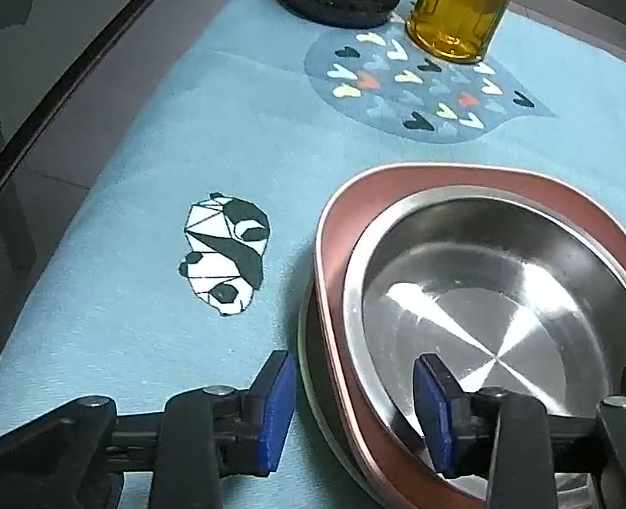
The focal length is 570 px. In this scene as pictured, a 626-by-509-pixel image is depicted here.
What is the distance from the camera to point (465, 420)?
11.0cm

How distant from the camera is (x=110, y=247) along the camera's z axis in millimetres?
211

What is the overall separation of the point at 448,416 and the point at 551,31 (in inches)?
15.33

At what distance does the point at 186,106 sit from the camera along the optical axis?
26.4 centimetres

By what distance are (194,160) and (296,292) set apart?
0.077m

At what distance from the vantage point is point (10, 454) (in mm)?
79

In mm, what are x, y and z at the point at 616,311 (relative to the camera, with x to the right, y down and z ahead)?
(113, 22, 194)

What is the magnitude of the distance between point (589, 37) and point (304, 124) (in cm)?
171.8

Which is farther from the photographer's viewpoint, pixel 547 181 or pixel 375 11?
pixel 375 11

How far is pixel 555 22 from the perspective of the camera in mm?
1606

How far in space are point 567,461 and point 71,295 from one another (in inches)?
6.68

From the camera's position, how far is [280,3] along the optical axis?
0.338 metres

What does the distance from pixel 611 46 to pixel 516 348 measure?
5.929 feet

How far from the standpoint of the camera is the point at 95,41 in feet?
1.427

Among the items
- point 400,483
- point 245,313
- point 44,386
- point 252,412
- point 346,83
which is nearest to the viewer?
point 252,412

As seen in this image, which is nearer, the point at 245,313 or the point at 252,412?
the point at 252,412

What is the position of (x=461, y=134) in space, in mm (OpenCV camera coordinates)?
(79, -63, 295)

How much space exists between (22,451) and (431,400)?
0.277 ft

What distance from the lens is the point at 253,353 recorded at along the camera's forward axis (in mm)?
198

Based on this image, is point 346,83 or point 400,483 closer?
point 400,483

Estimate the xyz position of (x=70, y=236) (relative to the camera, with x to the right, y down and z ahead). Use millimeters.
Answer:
(-96, -7, 215)

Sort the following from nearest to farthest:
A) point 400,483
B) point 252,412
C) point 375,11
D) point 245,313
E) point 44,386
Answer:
point 252,412, point 400,483, point 44,386, point 245,313, point 375,11

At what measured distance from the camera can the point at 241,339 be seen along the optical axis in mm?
200
